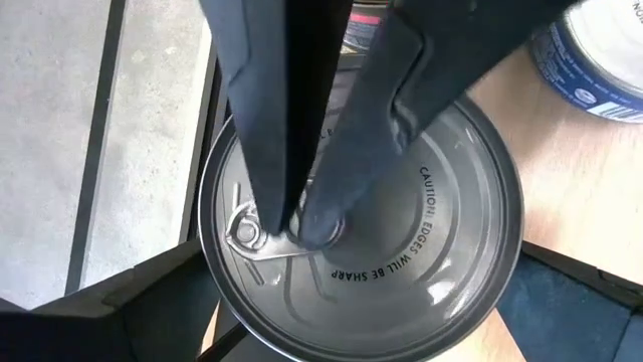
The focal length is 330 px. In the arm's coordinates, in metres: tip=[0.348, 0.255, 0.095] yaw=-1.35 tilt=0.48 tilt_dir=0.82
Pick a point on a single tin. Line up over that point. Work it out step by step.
Single tin: at (363, 226)
Where the gripper would land: (354, 240)
Error right in the picture ≈ 0.008 m
Error up in the picture ≈ 0.006 m
Picture right, in the arm's axes = (cos(yaw), sin(yaw)) = (cos(-1.35), sin(-1.35)) = (0.219, -0.976)
Picture up, in the arm's axes = (-sin(yaw), cos(yaw)) = (0.976, 0.219)
Move = error right × picture right + error up × picture up = 0.008 × (0.219, -0.976) + 0.006 × (0.976, 0.219) = (0.008, -0.006) m
New position = tip + move = (0.348, 0.255) + (0.008, -0.006) = (0.356, 0.249) m
Distance to move = √(0.008² + (-0.006)²) = 0.010 m
Lined up to begin with (within 0.02 m)? 0.010 < 0.02, so yes
